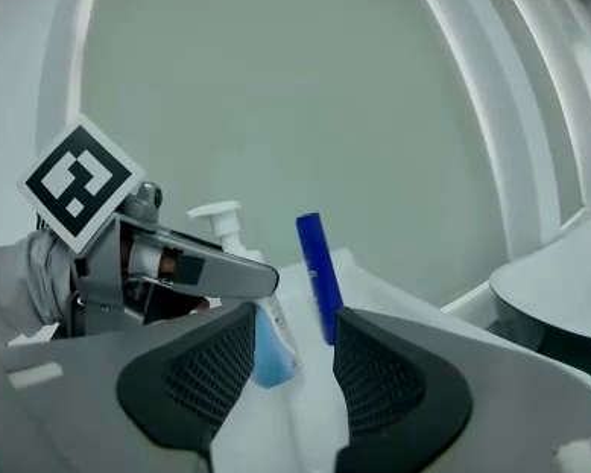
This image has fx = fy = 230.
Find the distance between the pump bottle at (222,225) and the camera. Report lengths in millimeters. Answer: 189
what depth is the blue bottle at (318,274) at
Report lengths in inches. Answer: 11
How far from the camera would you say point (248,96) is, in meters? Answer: 0.60
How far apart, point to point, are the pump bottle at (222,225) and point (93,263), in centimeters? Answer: 10
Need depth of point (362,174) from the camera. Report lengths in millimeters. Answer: 668
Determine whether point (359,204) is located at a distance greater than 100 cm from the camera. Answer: No.
